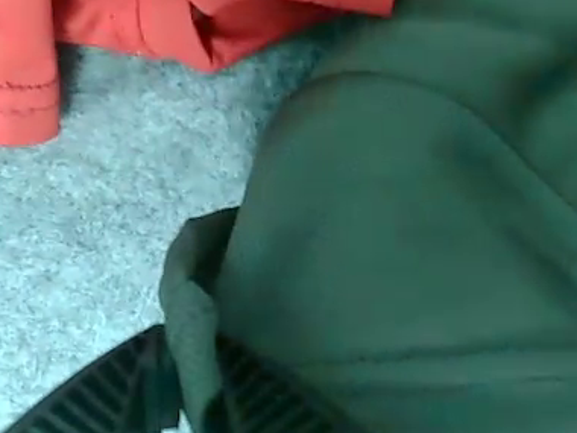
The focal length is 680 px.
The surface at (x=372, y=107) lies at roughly 0.166 meters from the camera.
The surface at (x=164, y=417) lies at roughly 0.119 meters from the camera.
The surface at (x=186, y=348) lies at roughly 0.122 meters from the camera.
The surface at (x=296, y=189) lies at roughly 0.162 meters from the camera.
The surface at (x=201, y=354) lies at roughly 0.120 meters from the camera.
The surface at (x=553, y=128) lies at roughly 0.177 meters from the camera.
